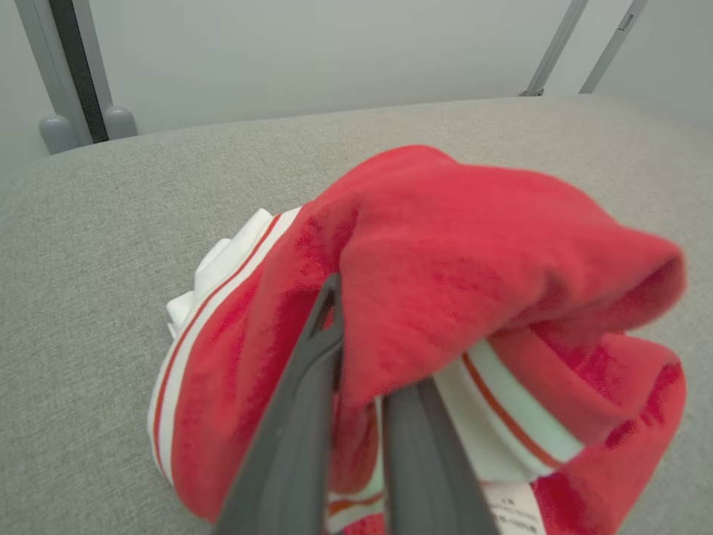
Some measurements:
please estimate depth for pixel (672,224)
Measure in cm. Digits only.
33.4

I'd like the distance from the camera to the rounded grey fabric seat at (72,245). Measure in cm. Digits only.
21.4

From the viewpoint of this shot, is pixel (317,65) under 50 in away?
Yes

